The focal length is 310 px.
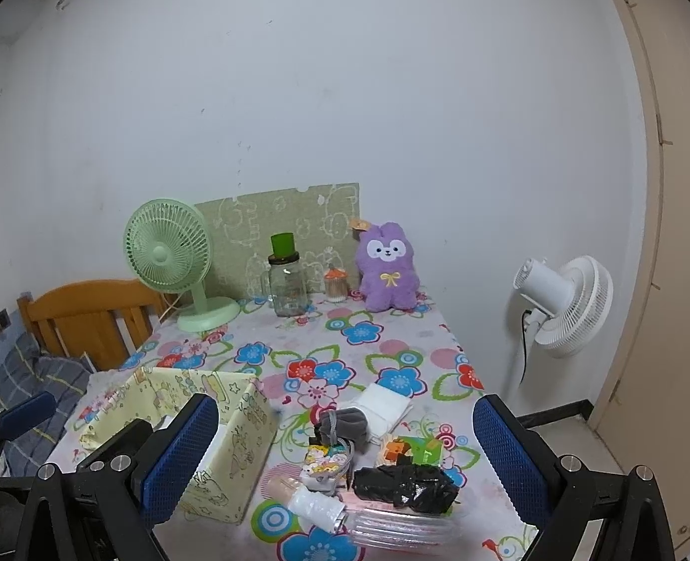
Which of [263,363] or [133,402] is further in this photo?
[263,363]

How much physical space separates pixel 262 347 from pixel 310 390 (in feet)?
0.59

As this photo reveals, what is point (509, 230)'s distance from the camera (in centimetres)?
78.2

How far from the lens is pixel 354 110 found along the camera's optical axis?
682 mm

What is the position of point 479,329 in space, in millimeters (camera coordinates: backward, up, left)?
(-881, -147, -418)

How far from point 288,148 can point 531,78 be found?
0.73 meters

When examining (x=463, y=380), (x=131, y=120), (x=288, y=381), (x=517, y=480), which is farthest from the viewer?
(x=131, y=120)

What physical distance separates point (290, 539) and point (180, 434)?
0.828 feet

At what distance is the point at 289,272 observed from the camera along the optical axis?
0.68 metres

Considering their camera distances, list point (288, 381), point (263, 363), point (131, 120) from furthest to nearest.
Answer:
point (131, 120)
point (263, 363)
point (288, 381)

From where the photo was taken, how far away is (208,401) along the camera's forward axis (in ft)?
0.32

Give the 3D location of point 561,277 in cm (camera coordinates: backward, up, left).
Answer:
(-65.7, 2.3, -56.3)

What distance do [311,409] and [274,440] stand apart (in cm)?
7.5

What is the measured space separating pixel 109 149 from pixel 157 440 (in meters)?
1.01

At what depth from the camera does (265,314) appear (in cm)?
73.1

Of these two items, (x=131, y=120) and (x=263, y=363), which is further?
(x=131, y=120)

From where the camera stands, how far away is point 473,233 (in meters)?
0.79

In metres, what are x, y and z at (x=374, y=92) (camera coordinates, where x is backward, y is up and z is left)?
(-0.665, 0.474, -0.072)

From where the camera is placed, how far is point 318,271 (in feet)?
2.69

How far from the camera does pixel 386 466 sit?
0.27 meters

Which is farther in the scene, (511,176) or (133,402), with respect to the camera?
(511,176)

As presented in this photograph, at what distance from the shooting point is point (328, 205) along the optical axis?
0.77 m

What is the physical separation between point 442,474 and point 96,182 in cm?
111.6
